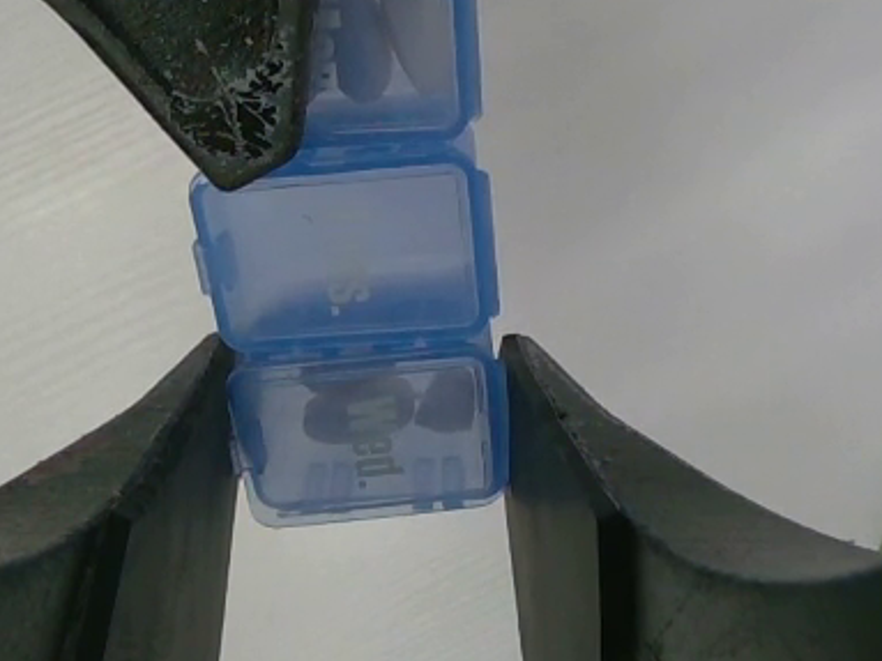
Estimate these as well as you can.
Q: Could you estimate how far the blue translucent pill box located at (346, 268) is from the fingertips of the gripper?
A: approx. 2.9 cm
